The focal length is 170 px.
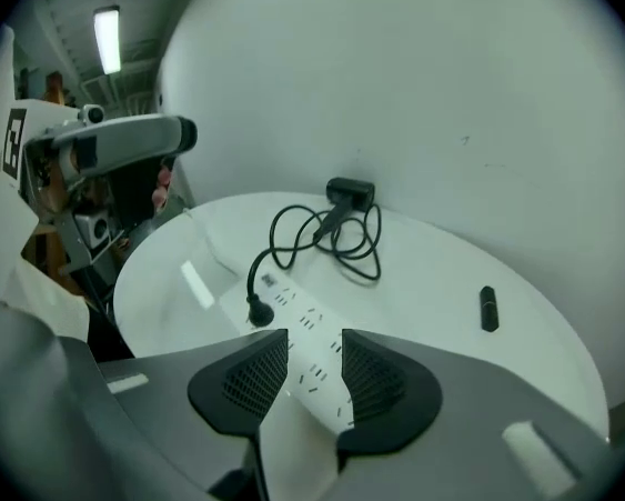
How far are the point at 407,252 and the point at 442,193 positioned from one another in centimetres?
17.5

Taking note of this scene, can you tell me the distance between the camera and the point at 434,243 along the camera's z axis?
0.302m

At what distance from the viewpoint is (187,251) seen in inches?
12.46

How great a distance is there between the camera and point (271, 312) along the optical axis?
0.177 meters

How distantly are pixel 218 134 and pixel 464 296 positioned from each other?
113.9 cm

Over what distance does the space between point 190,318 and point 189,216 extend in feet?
1.254

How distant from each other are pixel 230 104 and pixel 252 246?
744 mm

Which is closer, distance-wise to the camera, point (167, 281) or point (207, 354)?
point (207, 354)

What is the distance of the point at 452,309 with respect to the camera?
0.190 meters

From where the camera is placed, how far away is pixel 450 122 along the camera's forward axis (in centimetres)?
22.6

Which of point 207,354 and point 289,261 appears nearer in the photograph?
point 207,354

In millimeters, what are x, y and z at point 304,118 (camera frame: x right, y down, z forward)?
(-24, -399, 429)

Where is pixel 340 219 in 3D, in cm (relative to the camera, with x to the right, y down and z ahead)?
(5.9, -6.7, 35.2)

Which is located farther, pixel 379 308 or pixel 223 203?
pixel 223 203

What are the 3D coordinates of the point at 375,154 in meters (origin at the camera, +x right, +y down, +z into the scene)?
(0.156, -0.236, 0.366)

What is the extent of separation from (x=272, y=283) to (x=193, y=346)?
132 mm

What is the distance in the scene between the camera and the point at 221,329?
190mm

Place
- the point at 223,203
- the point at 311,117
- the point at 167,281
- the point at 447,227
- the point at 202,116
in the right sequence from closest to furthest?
the point at 167,281 < the point at 447,227 < the point at 311,117 < the point at 223,203 < the point at 202,116

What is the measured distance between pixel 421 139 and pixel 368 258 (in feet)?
0.942

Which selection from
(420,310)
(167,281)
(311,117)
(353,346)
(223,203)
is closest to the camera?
(353,346)

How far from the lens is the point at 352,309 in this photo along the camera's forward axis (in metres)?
0.208

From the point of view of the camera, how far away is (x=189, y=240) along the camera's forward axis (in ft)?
1.142

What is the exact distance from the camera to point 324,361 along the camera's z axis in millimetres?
139
